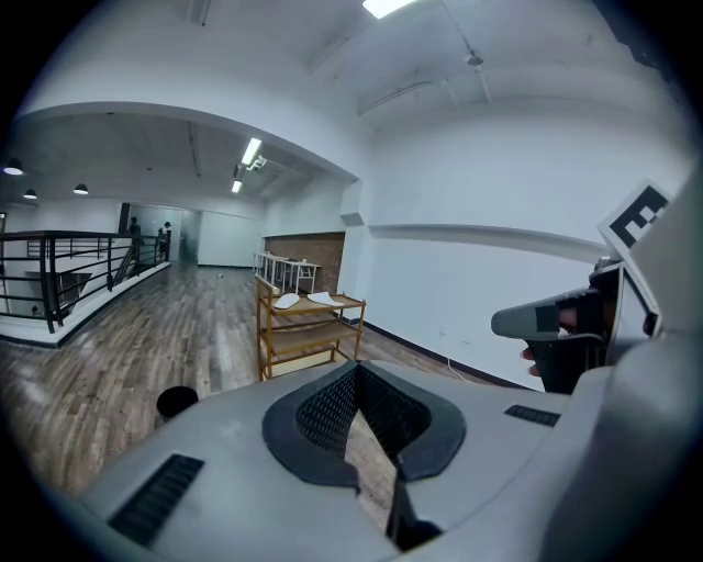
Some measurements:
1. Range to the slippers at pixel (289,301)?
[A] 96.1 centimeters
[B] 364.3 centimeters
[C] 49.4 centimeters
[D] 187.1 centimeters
A
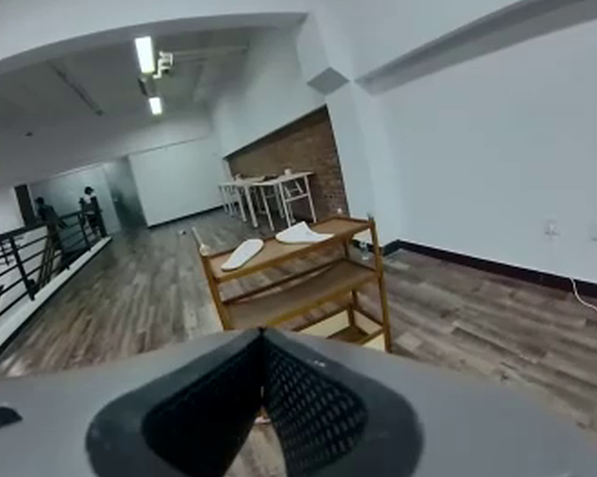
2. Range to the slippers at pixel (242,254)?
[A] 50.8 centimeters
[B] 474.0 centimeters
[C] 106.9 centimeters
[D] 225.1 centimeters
C
